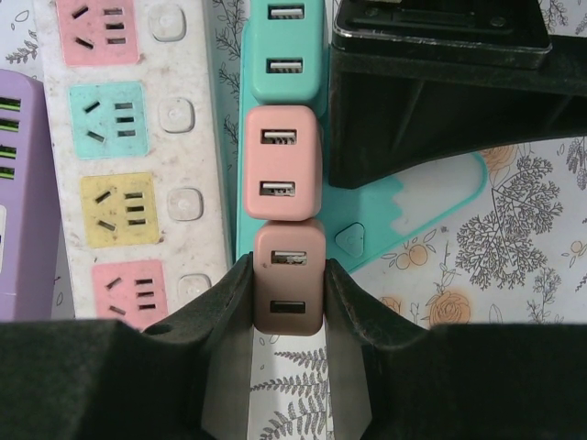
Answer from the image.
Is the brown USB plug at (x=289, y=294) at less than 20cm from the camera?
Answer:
Yes
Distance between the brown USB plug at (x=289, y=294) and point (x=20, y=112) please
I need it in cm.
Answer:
Approx. 14.9cm
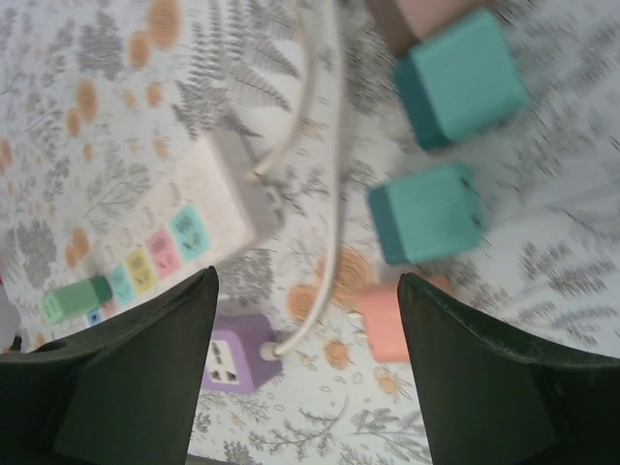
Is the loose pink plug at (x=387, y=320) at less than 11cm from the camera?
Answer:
No
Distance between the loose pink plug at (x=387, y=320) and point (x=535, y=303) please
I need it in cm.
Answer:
Approx. 6.9cm
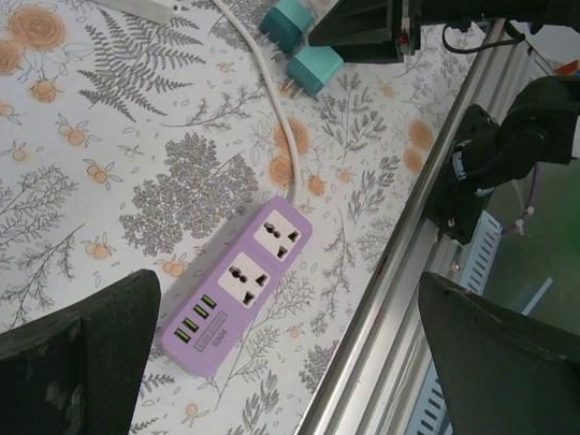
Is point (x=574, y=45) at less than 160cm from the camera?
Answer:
Yes
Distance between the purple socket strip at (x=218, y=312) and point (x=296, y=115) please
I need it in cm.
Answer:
Approx. 22.4cm
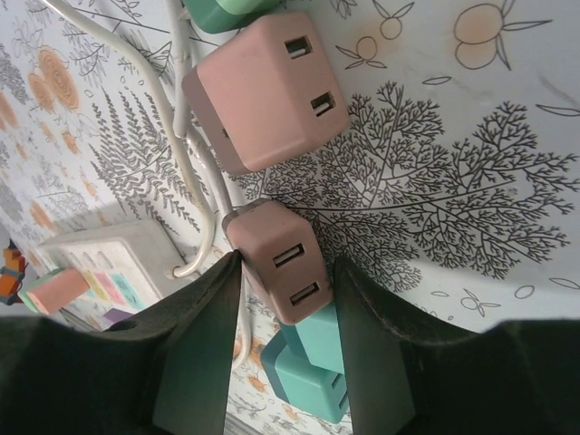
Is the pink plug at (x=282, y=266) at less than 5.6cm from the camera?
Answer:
No
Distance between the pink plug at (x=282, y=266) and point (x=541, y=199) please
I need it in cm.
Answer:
Approx. 8.6cm
